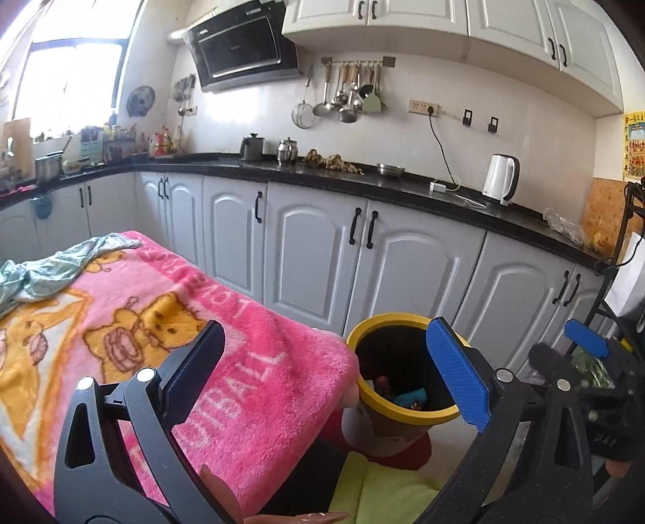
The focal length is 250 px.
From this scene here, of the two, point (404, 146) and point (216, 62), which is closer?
point (404, 146)

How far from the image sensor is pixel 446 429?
24.57 inches

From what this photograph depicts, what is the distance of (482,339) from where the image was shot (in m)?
0.741

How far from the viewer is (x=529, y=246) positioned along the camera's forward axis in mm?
580

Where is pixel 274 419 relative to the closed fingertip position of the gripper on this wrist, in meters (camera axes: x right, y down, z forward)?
(-0.052, 0.143, 0.093)

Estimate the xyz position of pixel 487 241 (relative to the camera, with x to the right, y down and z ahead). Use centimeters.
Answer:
(50.7, -4.7, 64.3)

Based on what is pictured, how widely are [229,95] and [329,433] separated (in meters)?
2.023

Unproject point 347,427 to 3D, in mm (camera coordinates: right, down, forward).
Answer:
(55, 377, 452)

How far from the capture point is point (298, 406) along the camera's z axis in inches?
9.59

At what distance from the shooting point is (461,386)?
0.235 feet

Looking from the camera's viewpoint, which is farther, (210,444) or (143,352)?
(143,352)

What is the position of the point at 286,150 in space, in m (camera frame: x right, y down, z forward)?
(-0.181, -0.537, 1.167)

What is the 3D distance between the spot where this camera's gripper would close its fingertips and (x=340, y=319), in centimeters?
87.5

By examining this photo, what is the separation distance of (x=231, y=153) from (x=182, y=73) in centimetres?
120.1

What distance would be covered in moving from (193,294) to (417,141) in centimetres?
120.4

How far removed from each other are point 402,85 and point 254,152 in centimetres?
95.7

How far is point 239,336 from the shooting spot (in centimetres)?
34.3

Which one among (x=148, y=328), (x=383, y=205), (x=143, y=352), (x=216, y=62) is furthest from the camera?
(x=216, y=62)

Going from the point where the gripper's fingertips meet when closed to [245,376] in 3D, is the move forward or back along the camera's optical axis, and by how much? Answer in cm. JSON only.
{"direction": "forward", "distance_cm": 14.7}

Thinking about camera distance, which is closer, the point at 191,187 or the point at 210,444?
the point at 210,444

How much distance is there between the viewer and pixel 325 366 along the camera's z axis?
12.30 inches

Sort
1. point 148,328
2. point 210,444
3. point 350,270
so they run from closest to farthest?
point 210,444, point 148,328, point 350,270

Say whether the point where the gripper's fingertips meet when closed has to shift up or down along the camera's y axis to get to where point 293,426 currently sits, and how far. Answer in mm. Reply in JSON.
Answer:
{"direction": "down", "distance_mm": 147}

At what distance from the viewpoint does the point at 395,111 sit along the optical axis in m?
1.107

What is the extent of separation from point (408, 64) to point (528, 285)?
1208 mm

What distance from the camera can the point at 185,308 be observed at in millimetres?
378

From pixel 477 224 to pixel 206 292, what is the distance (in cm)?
72.9
